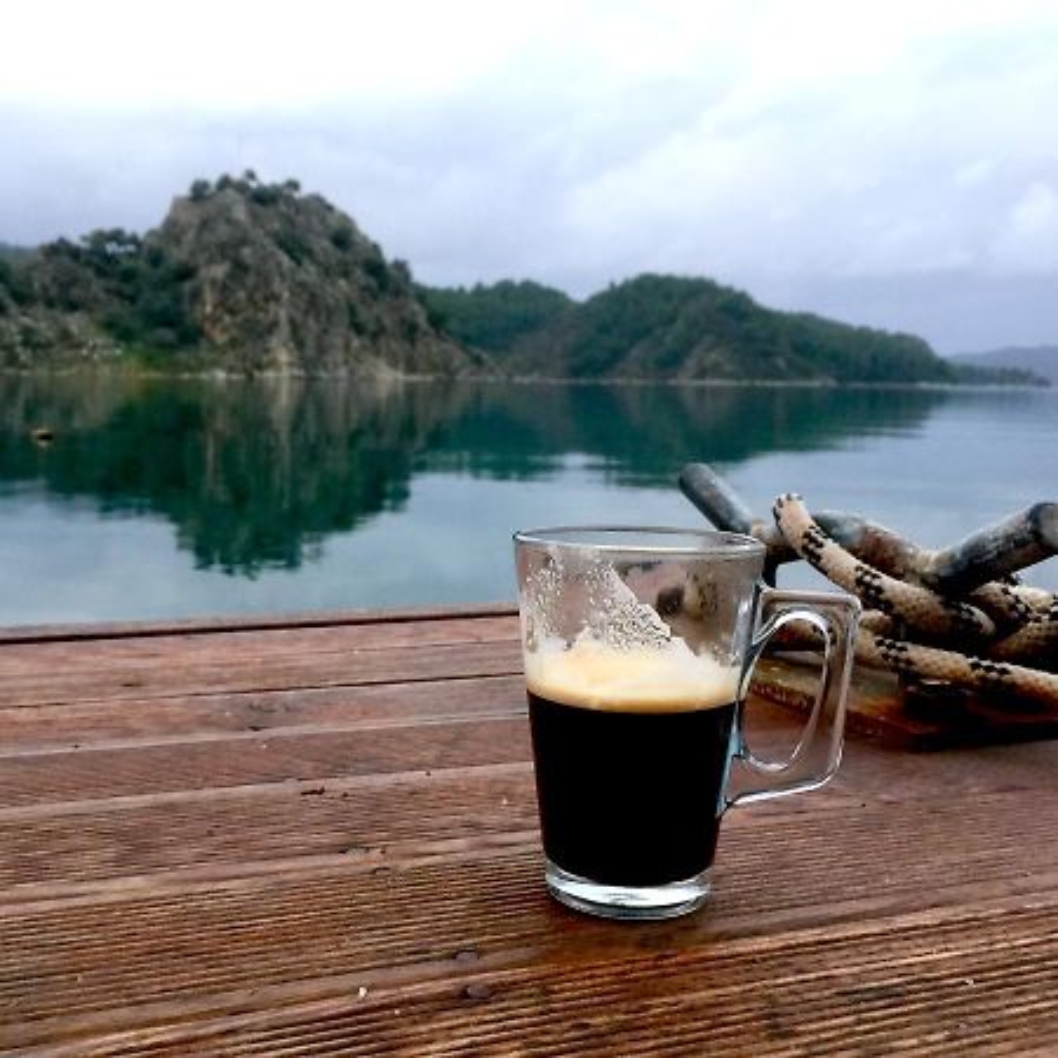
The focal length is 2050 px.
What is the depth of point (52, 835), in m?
0.655
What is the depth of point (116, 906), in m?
0.593
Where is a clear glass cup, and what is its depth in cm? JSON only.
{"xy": [657, 706], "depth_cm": 57.6}
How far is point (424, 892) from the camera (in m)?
0.603
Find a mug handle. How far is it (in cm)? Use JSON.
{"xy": [826, 704], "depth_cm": 60.8}
